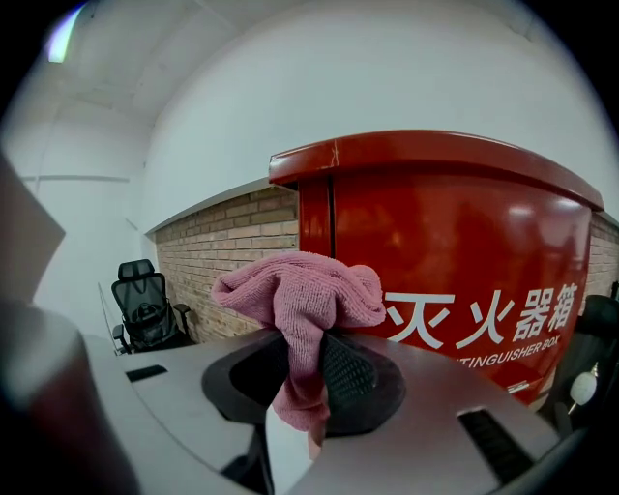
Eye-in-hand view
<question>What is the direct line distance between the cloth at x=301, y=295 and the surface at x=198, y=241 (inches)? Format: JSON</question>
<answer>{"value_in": 43}</answer>
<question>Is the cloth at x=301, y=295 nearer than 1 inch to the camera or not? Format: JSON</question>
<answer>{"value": false}</answer>
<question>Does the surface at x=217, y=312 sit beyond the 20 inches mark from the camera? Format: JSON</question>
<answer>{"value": true}</answer>
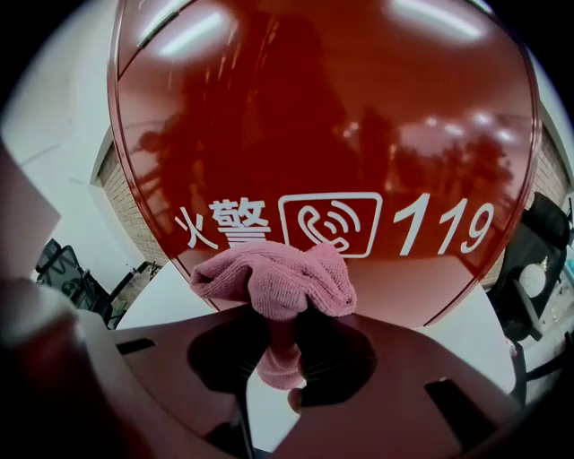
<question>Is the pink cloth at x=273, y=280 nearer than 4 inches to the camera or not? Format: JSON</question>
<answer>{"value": true}</answer>
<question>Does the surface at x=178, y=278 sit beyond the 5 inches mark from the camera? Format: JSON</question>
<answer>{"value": true}</answer>
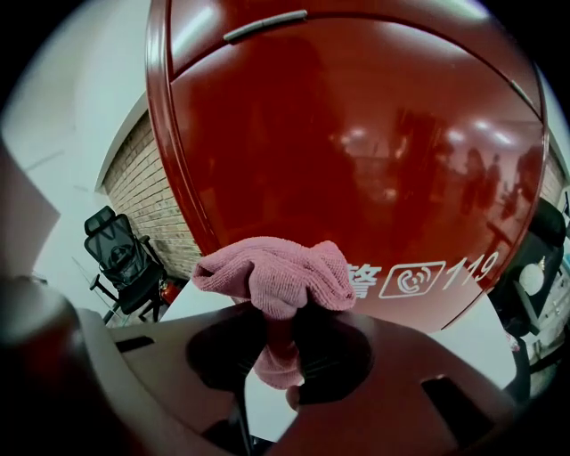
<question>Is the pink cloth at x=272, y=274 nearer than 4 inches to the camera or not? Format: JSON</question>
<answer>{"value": true}</answer>
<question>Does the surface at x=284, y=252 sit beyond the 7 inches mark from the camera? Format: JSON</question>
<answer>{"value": false}</answer>
